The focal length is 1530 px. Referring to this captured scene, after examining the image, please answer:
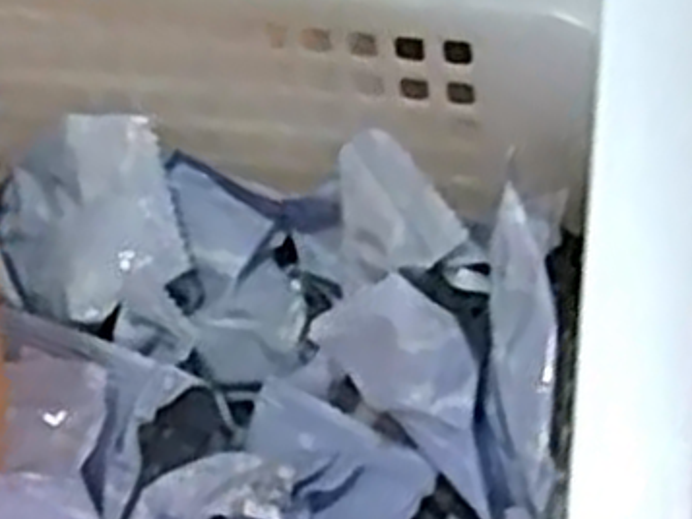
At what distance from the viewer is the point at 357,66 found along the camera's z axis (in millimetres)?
334

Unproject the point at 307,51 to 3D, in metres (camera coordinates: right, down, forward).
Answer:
(-0.008, -0.045, 0.334)

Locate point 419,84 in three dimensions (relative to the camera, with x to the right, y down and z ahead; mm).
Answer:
(16, -39, 336)

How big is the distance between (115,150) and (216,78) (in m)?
0.029

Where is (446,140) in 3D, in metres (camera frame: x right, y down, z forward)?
(0.023, -0.027, 0.350)

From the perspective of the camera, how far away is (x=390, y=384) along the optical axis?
31.7 cm

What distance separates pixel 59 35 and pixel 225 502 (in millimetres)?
111

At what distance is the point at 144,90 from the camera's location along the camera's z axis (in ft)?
1.172

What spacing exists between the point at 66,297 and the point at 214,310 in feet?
0.111

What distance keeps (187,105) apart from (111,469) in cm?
8.8

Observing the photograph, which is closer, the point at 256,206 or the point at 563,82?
the point at 563,82

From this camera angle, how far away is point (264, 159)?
1.221 ft

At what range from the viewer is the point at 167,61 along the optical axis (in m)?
0.347

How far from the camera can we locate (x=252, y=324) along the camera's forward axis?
0.363 meters

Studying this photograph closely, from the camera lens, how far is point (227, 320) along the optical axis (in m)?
0.361

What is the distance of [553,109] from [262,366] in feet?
0.311

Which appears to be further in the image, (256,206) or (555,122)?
(256,206)

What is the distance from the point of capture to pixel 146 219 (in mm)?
357

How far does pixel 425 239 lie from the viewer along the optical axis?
1.073 ft
